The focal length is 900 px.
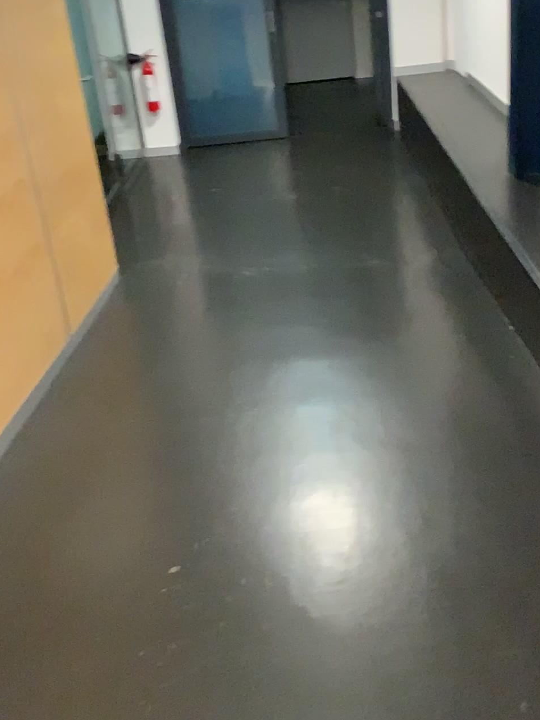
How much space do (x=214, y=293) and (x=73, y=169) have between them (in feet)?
3.16

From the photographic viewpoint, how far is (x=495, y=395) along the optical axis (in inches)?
130

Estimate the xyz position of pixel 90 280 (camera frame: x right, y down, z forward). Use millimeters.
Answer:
(-961, -425, 4858)

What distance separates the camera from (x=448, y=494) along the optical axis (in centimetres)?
272

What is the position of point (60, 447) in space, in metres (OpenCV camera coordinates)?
(-0.76, 0.32, 3.34)

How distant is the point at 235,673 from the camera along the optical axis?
2.10 metres

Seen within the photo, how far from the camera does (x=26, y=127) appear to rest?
398cm

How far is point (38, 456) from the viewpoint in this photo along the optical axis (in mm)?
3291

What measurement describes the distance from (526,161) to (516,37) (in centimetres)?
61

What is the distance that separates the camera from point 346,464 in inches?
117

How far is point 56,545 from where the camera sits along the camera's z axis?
2701mm

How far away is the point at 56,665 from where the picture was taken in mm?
2201

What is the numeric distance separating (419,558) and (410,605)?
204 mm

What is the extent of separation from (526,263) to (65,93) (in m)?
2.44

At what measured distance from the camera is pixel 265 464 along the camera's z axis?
9.97ft

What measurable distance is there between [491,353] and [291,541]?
1496 millimetres

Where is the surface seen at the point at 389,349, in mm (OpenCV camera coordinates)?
(512, -47, 3863)
